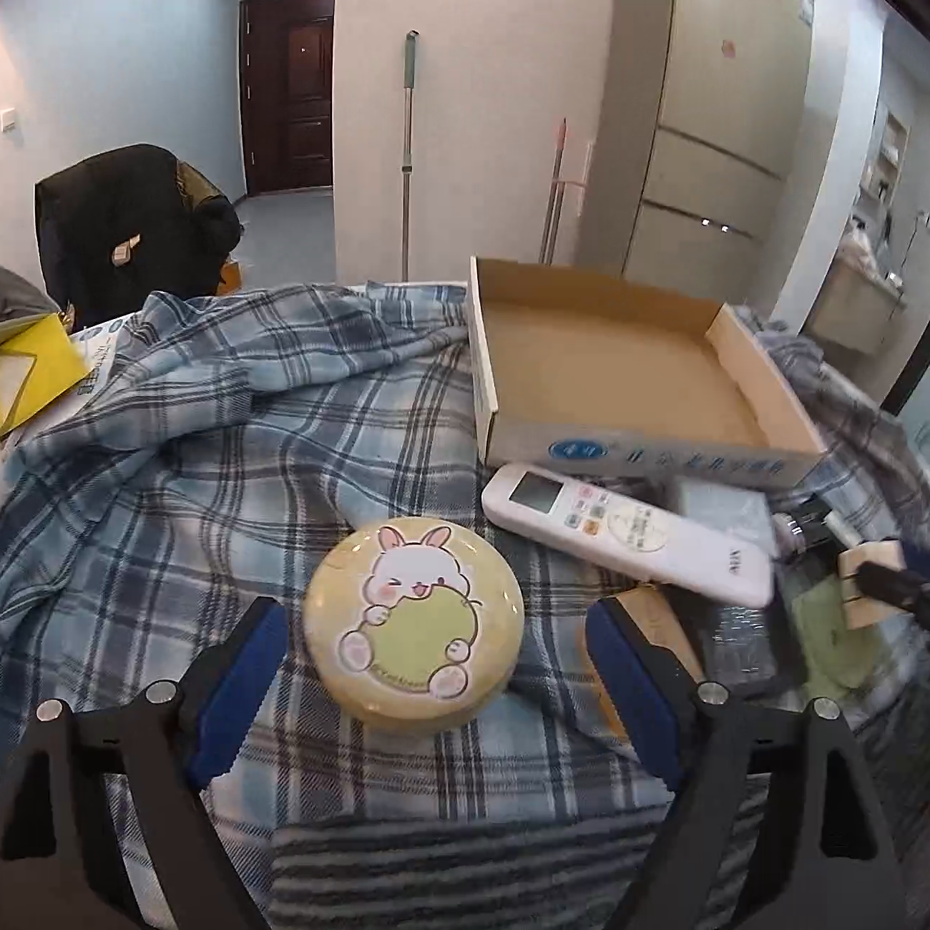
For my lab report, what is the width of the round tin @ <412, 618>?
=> Approximately 6.7 centimetres.
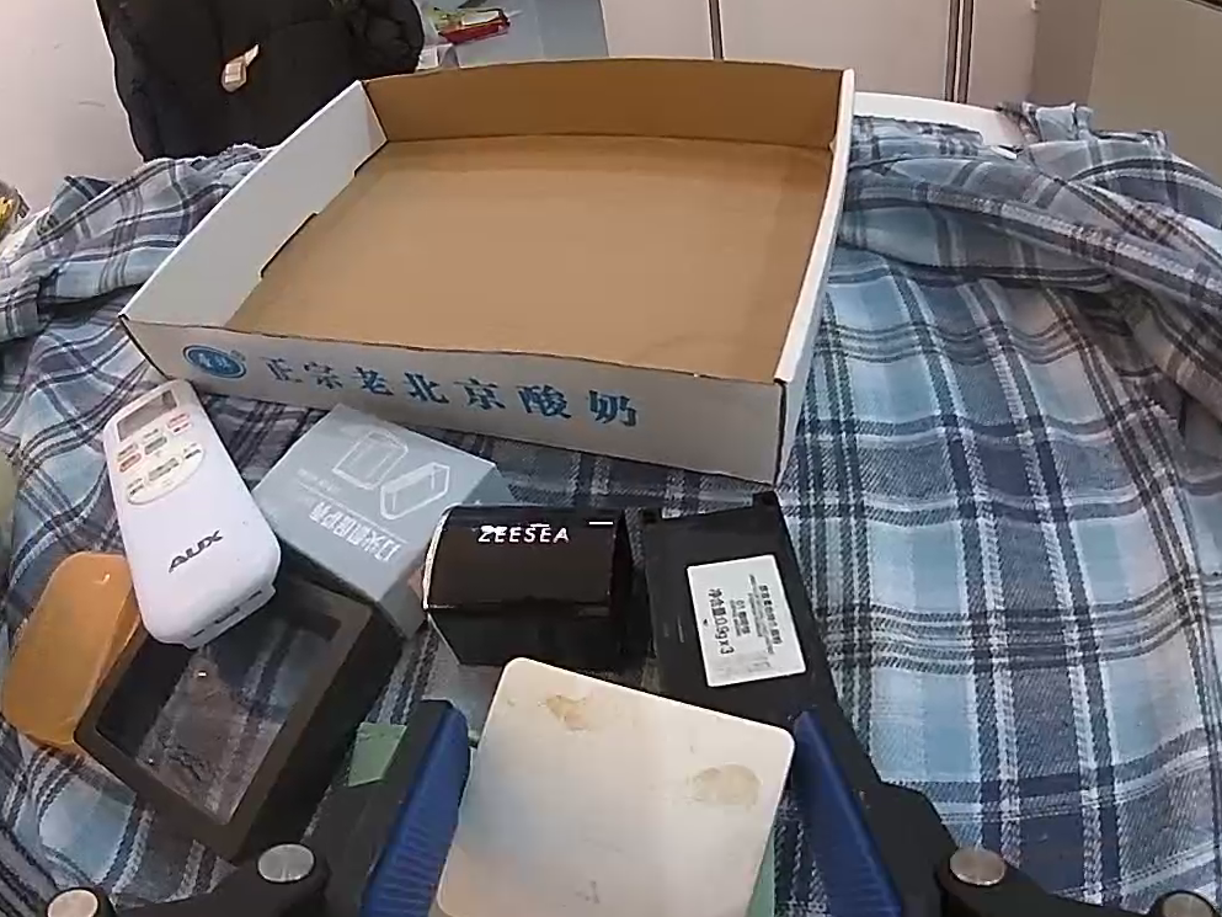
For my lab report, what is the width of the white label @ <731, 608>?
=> Approximately 1.9 centimetres.
